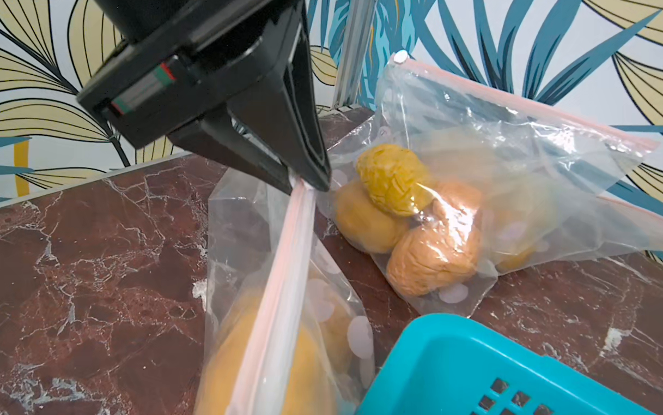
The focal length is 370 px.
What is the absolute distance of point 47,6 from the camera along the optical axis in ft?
1.226

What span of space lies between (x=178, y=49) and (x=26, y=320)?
29.3 centimetres

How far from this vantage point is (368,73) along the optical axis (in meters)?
0.755

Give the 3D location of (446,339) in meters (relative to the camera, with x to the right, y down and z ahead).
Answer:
(0.061, 0.068, 0.214)

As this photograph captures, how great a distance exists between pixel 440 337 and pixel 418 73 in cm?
31.1

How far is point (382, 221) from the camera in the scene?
38.0cm

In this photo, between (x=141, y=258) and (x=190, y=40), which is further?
(x=141, y=258)

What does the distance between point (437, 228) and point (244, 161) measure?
22.6 cm

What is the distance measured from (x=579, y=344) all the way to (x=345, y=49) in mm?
571

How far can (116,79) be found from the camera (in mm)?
119

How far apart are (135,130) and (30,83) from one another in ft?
1.328

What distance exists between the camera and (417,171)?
35.1 cm

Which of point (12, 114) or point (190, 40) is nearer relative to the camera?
point (190, 40)

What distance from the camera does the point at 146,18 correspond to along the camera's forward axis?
109mm

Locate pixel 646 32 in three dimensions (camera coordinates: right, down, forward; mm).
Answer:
(331, -172, 490)

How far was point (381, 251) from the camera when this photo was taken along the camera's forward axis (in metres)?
0.392

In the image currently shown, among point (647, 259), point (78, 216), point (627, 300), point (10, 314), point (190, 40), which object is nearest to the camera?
point (190, 40)

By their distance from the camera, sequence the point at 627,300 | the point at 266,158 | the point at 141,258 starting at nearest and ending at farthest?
the point at 266,158 < the point at 141,258 < the point at 627,300

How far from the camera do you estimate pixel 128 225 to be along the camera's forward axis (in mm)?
375

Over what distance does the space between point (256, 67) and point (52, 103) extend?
1.507 feet

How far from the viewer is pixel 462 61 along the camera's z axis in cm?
63.0

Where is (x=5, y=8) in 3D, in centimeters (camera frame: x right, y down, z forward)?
(-34.9, -20.2, 34.7)
